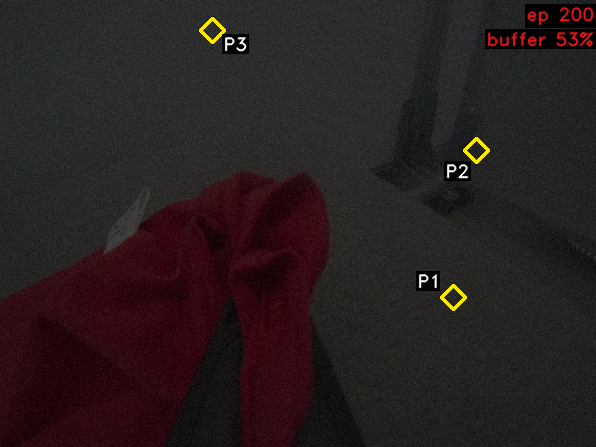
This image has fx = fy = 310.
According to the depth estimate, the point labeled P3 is 0.54 metres from the camera.
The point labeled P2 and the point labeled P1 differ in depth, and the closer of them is the point labeled P1.
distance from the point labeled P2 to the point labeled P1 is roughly 0.64 metres
